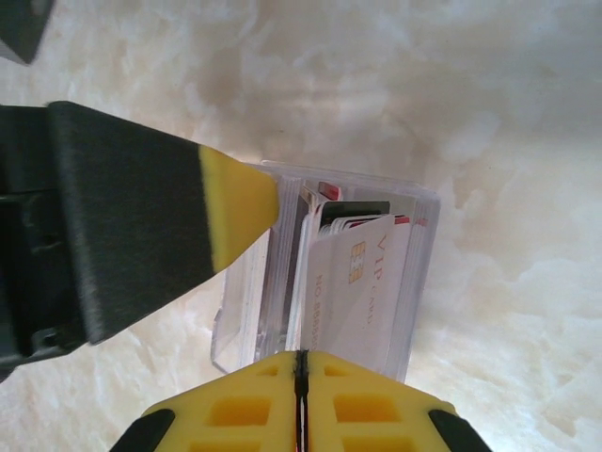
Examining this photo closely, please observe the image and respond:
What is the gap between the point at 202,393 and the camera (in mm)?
69

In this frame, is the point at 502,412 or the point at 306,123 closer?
the point at 502,412

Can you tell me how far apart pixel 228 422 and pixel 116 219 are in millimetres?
54

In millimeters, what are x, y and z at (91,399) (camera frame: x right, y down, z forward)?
(-196, 158, 342)

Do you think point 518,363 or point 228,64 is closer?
point 518,363

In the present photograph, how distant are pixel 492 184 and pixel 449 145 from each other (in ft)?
0.082

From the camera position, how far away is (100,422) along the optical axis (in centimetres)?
33.8

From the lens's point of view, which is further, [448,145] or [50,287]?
[448,145]

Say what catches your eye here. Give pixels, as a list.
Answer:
- credit cards [362, 282]

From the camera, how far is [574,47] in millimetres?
139

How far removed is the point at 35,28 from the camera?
0.124 meters

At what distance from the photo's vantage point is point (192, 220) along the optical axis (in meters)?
0.098

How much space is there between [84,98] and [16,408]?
1.234ft

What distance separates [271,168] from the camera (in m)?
0.212

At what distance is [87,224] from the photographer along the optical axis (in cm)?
8.8

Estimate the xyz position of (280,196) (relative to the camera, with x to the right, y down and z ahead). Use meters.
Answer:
(-0.007, -0.012, 0.132)

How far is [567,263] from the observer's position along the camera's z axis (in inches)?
5.69

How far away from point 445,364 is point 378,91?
0.439 feet
